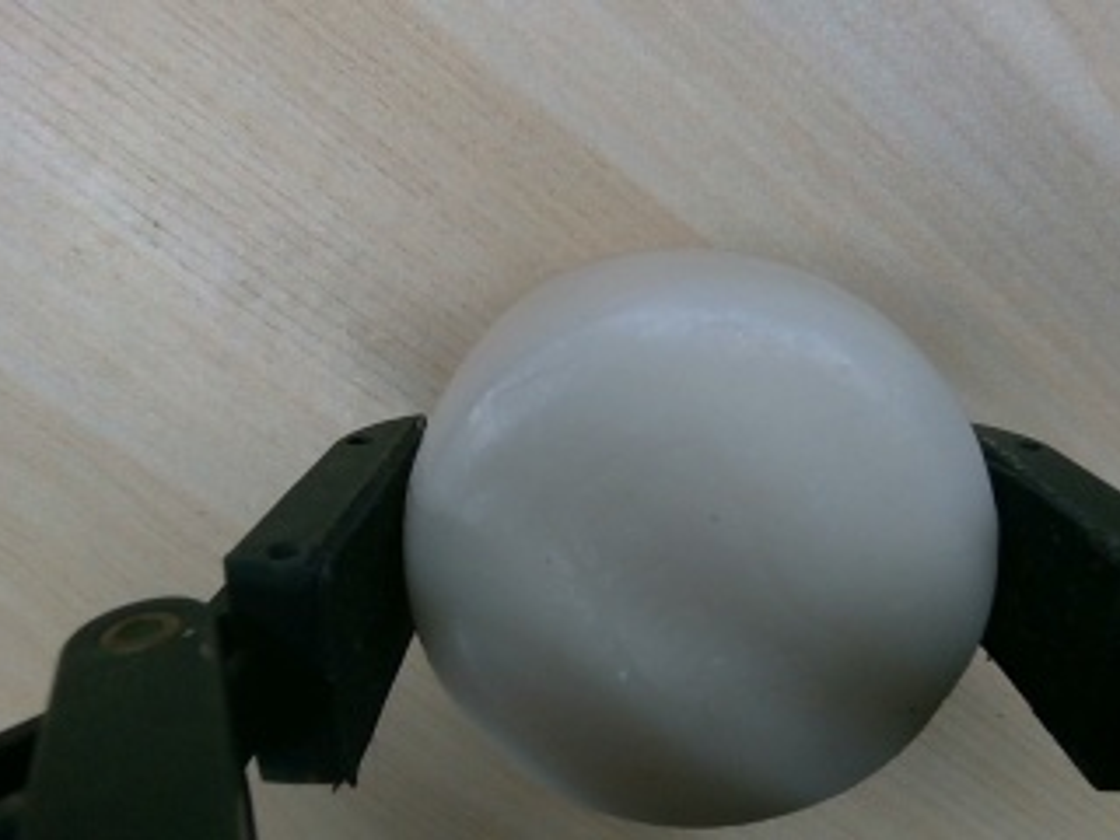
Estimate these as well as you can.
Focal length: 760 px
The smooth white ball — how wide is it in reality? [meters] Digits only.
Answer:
0.062
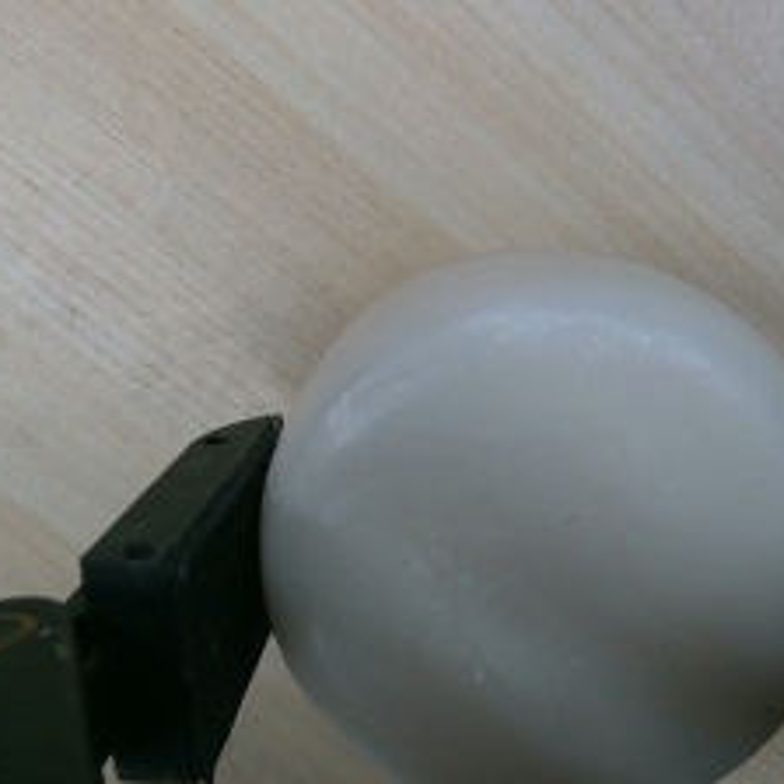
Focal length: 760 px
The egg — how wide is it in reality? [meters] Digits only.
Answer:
0.062
